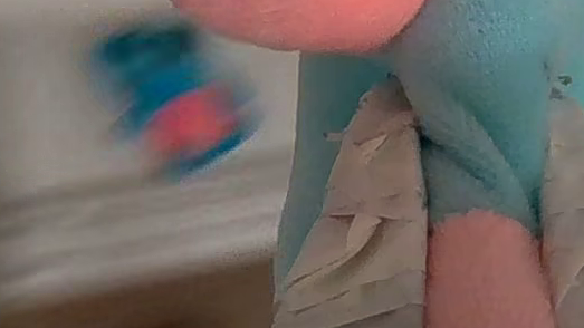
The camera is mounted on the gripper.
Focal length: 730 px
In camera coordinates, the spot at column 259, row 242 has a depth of 84.1cm.
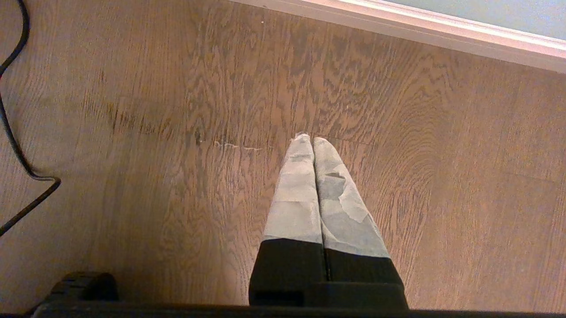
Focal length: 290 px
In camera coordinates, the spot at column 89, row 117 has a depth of 56.0cm.
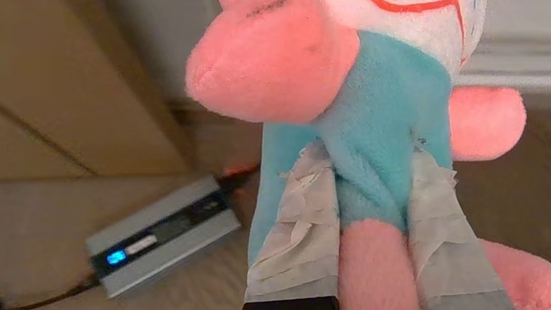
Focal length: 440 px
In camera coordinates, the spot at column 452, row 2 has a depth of 13.8cm.
